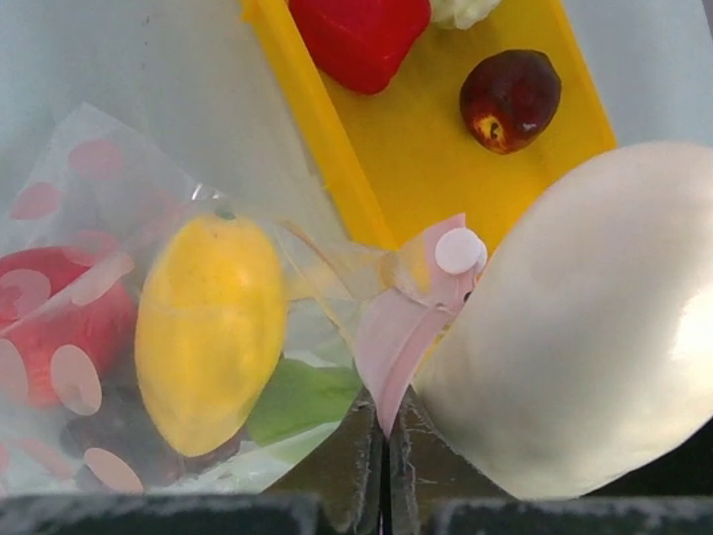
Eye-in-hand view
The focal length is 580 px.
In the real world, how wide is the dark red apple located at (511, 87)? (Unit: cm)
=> About 8.2 cm
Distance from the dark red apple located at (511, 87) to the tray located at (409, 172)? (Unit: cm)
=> About 9.7 cm
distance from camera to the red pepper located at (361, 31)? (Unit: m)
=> About 0.377 m
